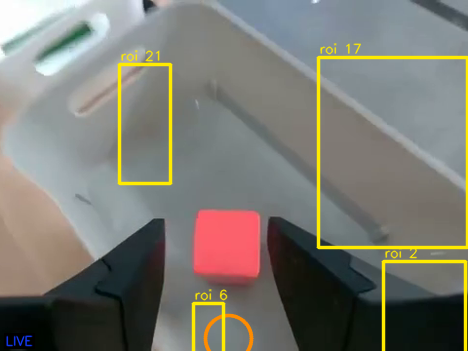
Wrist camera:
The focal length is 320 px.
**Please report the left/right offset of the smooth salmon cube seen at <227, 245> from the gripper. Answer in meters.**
Roughly 0.007 meters right.

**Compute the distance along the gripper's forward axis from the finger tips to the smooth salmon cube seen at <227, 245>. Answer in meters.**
Estimated 0.029 meters.

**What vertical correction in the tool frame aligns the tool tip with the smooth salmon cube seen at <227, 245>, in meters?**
0.024 meters down in the wrist view.

